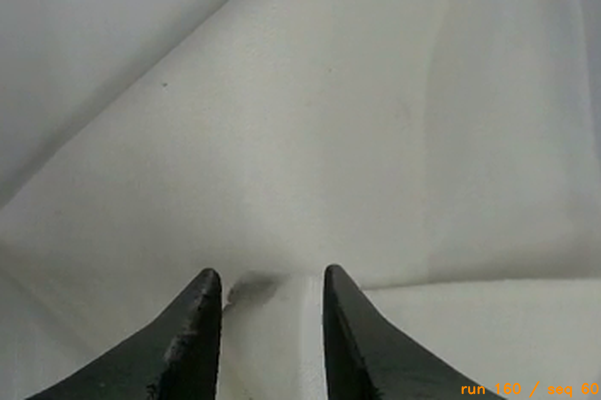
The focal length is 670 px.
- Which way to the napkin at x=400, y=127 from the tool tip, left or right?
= right
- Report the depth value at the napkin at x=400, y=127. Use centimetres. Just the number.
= 26
